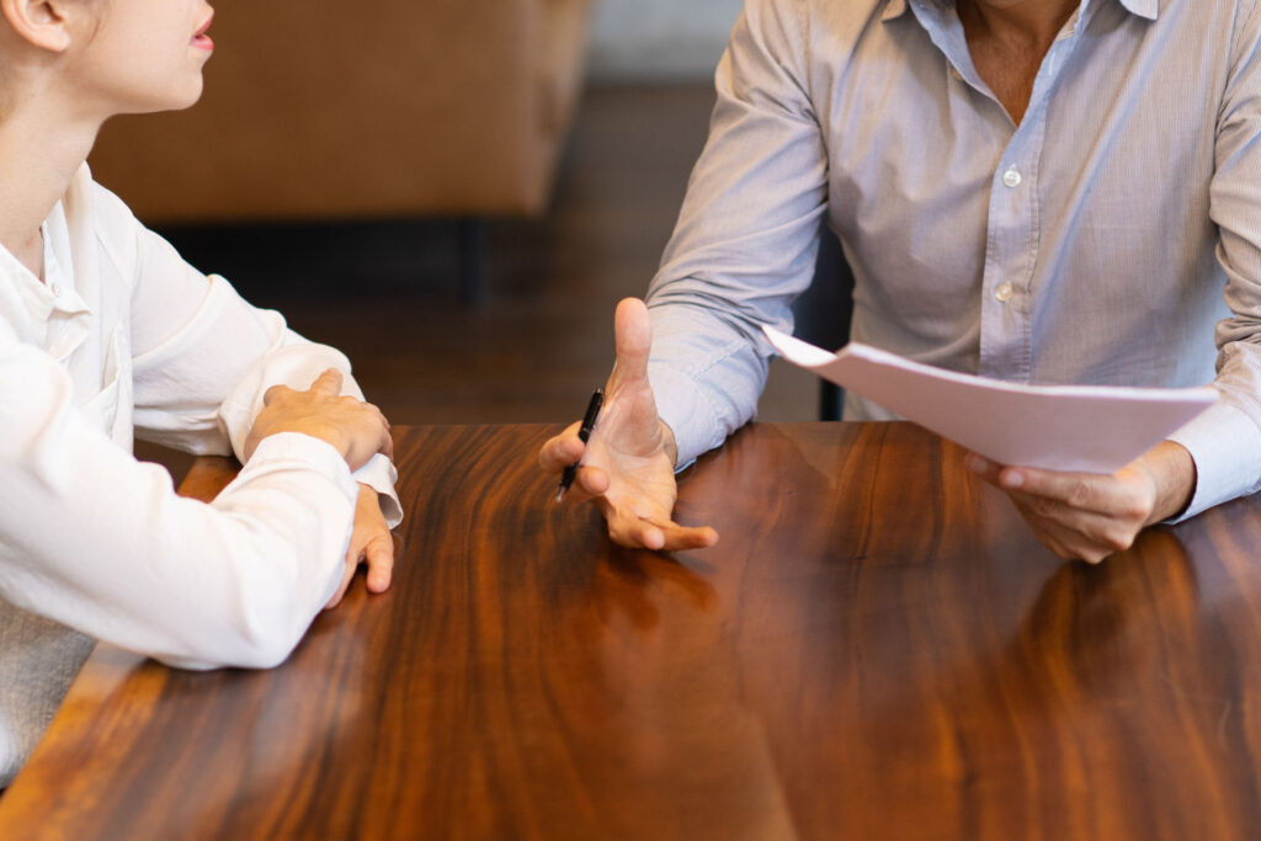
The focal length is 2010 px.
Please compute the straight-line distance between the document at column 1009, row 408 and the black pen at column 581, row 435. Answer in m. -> 0.34
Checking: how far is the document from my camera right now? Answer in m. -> 1.24
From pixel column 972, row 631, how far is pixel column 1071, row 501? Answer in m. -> 0.12
